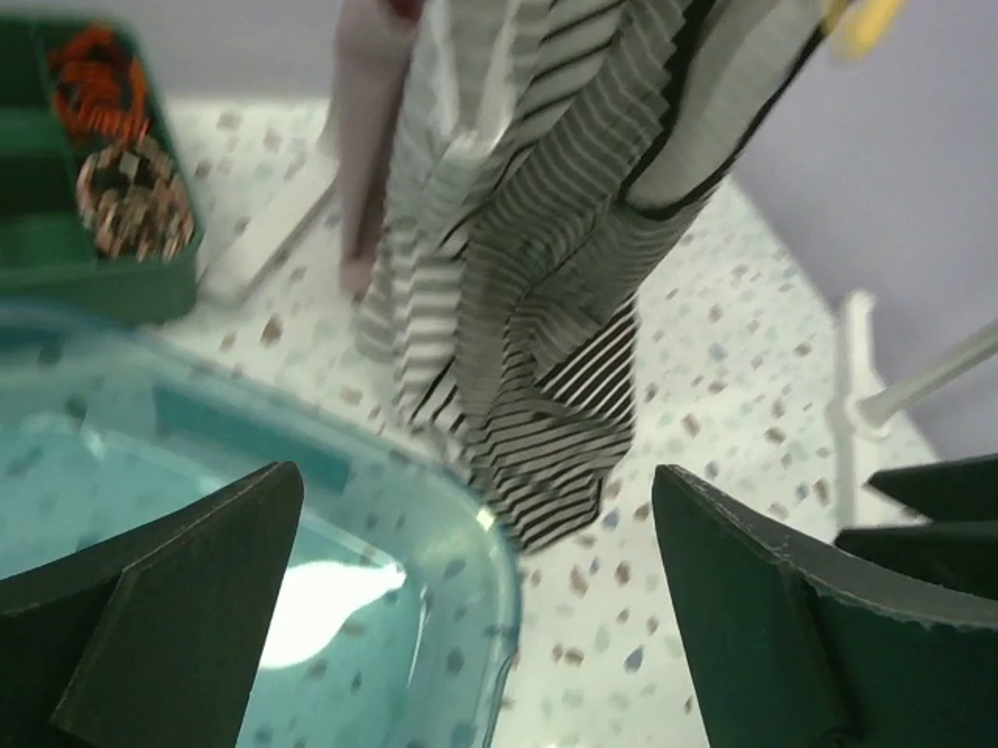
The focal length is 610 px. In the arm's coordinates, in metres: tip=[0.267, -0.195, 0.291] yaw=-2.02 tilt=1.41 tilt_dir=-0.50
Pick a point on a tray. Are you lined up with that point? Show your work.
Tray: pixel (393, 638)
Going straight down, the gripper lands at: (345, 649)
Offset right in the picture ≈ 0.028 m
Offset up in the picture ≈ 0.008 m
Picture right, in the arm's axes = (cos(yaw), sin(yaw)) = (cos(-2.02), sin(-2.02)) = (-0.434, -0.901)
Picture up, in the arm's axes = (-sin(yaw), cos(yaw)) = (0.901, -0.434)
Move = offset right · picture right + offset up · picture up = 0.028 · (-0.434, -0.901) + 0.008 · (0.901, -0.434) = (-0.005, -0.029) m
Target = tip + move = (0.267, -0.195) + (-0.005, -0.029) = (0.262, -0.224) m
Length of the move = √((-0.005)² + (-0.029)²) = 0.029 m
Lined up (within 0.02 m)? 0.029 ≥ 0.02, so no
